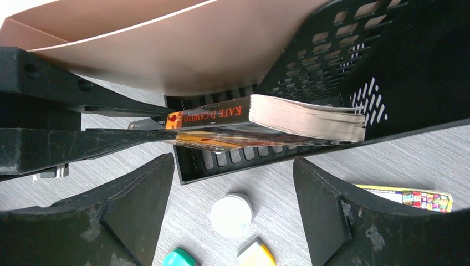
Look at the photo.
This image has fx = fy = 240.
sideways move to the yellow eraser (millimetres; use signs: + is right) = +32
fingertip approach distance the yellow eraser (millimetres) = 5
